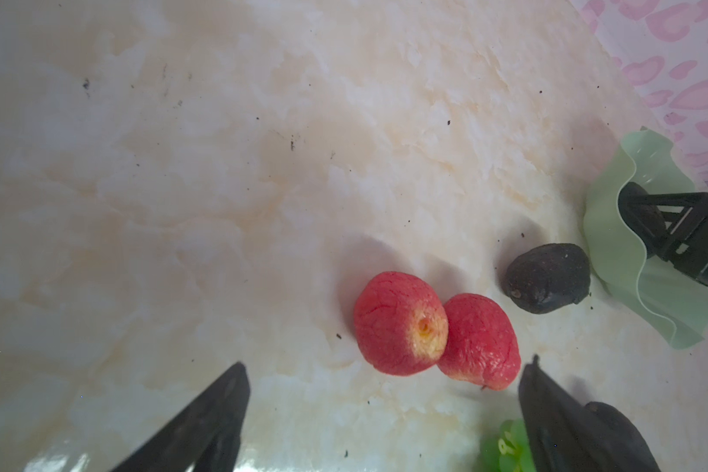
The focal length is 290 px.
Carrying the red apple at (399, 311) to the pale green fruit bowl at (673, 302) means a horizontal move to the right in the frame.
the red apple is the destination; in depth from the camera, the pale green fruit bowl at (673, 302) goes closer
